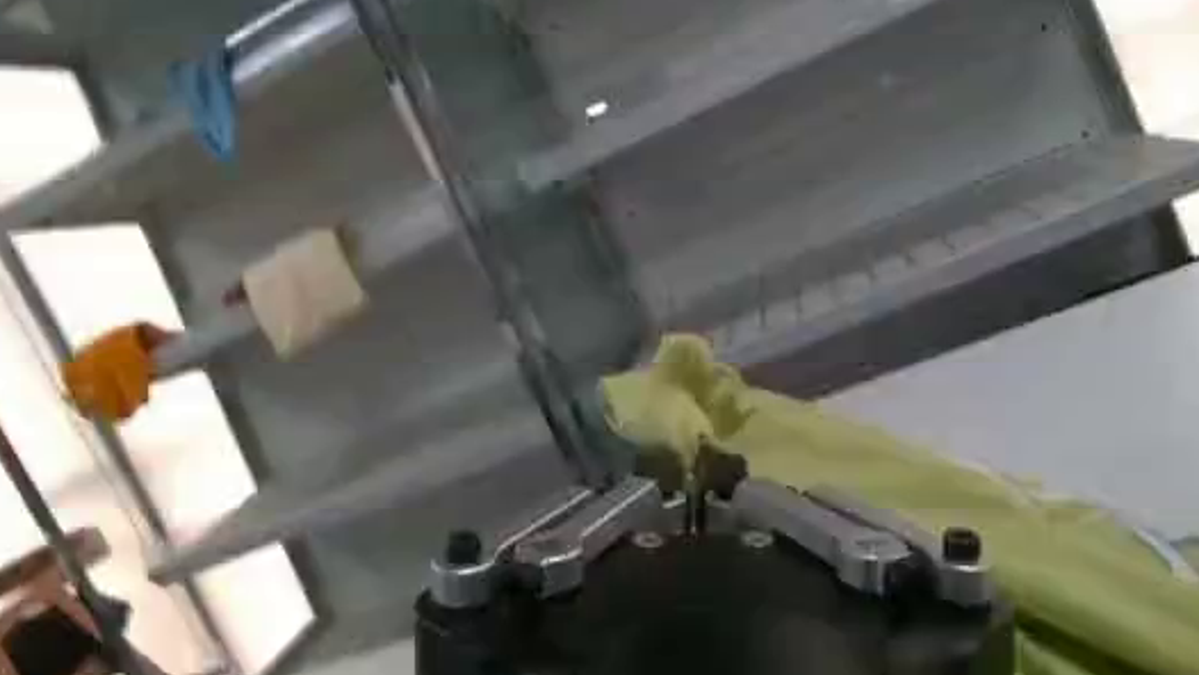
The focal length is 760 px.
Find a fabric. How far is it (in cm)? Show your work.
Location: (304, 288)
Endpoints: (282, 247), (326, 334)
Apparent size = √((326 − 282)² + (334 − 247)²) = 97 px
Physical size ≈ 15.5 cm
Depth = focal length × physical size / apparent size = 760 × 15.5 / 97 = 121.4 cm
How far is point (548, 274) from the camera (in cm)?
112.3
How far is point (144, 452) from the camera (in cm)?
208.6
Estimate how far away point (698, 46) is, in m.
1.393
